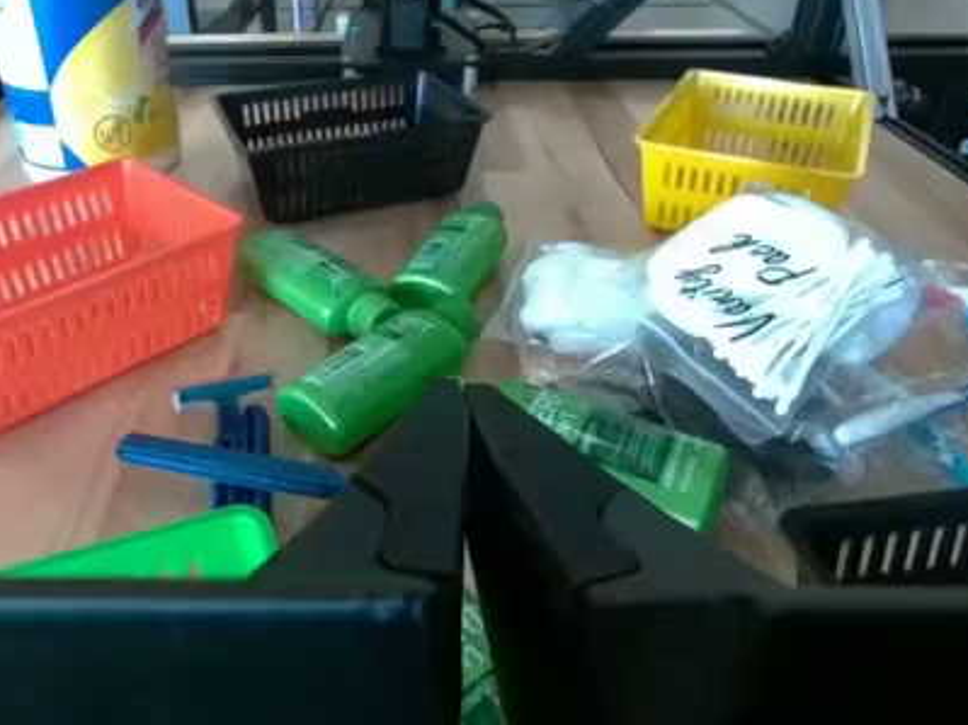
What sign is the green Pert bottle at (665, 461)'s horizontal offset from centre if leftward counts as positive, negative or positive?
Negative.
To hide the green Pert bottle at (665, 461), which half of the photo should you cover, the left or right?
Right.
